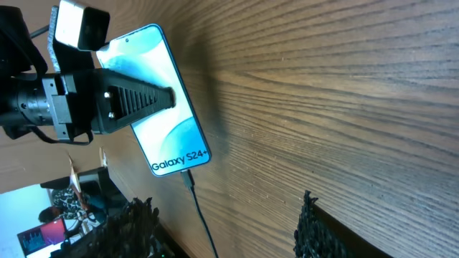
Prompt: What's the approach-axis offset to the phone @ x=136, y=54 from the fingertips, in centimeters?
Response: Roughly 17 centimeters ahead of the tips.

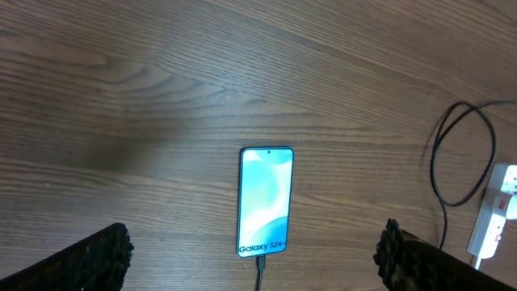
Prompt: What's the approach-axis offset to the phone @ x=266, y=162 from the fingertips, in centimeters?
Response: Roughly 24 centimeters ahead of the tips.

